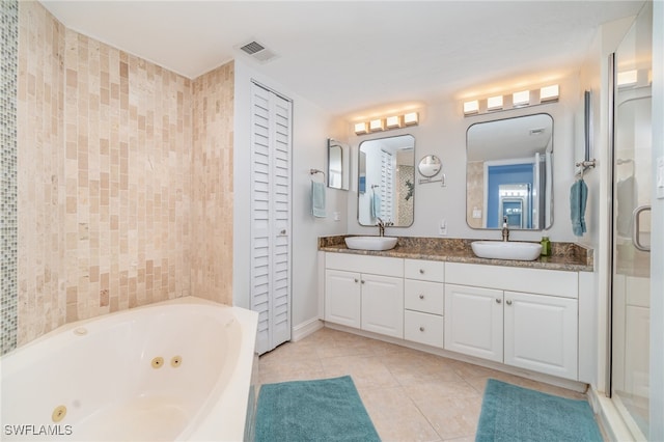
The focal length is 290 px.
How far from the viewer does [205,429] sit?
0.82m

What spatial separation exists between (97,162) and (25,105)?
45cm

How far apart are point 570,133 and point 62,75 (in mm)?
3474

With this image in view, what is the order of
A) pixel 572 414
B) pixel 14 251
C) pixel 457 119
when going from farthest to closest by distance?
pixel 457 119, pixel 572 414, pixel 14 251

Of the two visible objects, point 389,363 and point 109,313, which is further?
point 389,363

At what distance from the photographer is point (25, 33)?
141cm

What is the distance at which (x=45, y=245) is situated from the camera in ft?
5.06

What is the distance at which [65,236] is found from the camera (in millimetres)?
1703

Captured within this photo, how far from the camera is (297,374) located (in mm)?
2051

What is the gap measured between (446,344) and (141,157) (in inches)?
103

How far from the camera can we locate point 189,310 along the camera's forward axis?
1.92 meters

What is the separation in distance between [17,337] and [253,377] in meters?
1.15

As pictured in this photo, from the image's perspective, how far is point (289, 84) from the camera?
2.41 metres

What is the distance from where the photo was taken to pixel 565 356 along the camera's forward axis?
182 cm

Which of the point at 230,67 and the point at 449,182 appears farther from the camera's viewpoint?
the point at 449,182

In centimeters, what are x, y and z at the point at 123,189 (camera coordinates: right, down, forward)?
(-138, -21, 194)

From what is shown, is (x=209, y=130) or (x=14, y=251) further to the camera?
(x=209, y=130)

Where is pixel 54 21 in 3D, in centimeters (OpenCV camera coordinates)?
(-153, -110, 161)

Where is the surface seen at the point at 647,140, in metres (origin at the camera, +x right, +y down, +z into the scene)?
(1.38, -0.35, 1.28)

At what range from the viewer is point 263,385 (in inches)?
75.1

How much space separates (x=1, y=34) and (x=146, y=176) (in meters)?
0.94

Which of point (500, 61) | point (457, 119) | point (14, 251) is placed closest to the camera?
point (14, 251)

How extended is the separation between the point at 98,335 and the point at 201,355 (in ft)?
1.80
